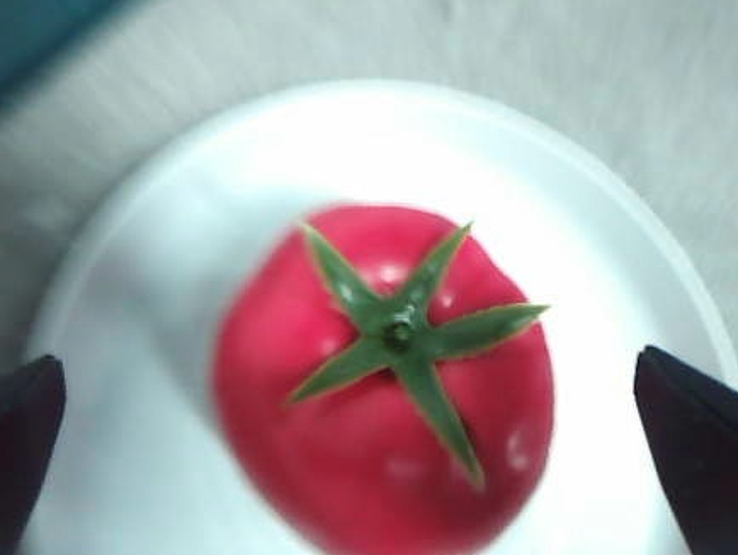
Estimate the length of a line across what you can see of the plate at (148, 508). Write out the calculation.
Real size ≈ 18.8 cm
Edges: (33, 337), (726, 337)
Size in the image = 726 - 33 = 693 px
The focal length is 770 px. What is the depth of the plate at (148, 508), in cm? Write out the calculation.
Distance = focal length × real size / size in the image = 770 × 18.8 / 693 = 20.9 cm
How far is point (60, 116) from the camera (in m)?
0.238
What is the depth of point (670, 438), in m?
0.109
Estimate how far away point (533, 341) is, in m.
0.164
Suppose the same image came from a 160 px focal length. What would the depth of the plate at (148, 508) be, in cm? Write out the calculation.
Distance = focal length × real size / size in the image = 160 × 18.8 / 693 = 4.3 cm
